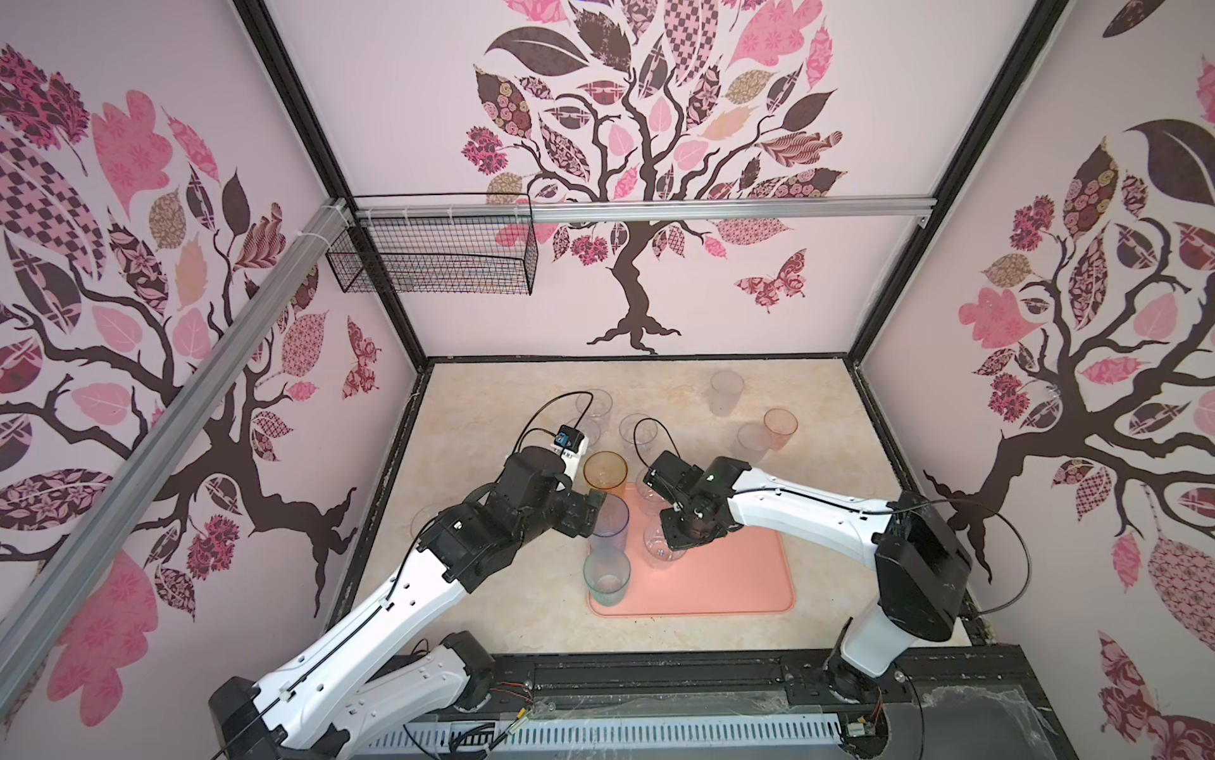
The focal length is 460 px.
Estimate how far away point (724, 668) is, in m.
0.785
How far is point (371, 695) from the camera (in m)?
0.522
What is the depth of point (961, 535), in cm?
91.5
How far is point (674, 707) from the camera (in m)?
0.742
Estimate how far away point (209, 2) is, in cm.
66.2
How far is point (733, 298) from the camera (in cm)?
115.3
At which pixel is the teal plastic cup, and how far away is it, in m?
(606, 573), 0.857 m
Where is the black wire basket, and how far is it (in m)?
(393, 244), 0.962 m
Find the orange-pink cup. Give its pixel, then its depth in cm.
(776, 420), 101.5 cm
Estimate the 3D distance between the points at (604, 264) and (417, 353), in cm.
55.2
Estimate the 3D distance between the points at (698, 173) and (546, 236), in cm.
34.3
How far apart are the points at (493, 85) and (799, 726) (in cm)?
116.1
